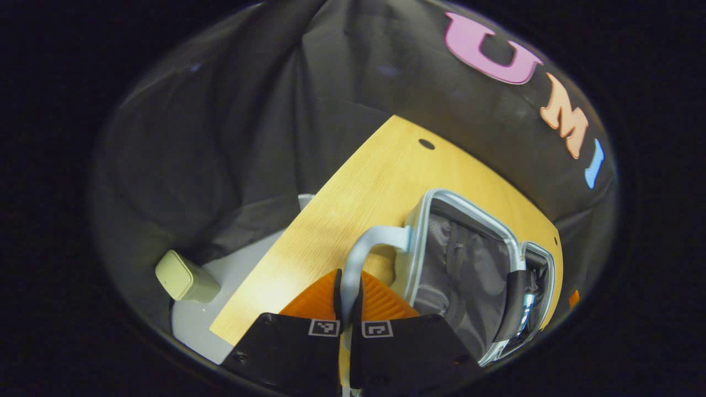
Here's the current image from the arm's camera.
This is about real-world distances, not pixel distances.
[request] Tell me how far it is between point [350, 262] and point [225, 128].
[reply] Looks like 51.7 centimeters.
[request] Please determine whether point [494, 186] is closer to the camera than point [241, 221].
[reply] Yes
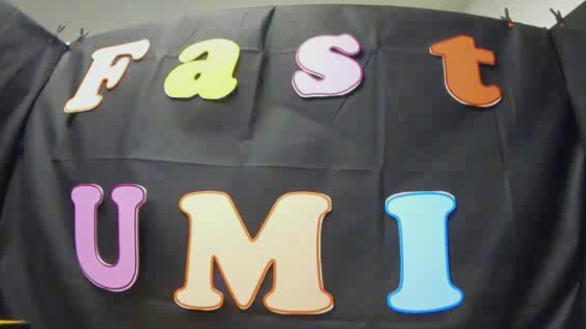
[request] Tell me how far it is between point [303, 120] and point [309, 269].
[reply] Looks like 41.9 centimeters.
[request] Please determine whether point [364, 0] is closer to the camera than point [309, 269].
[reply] No
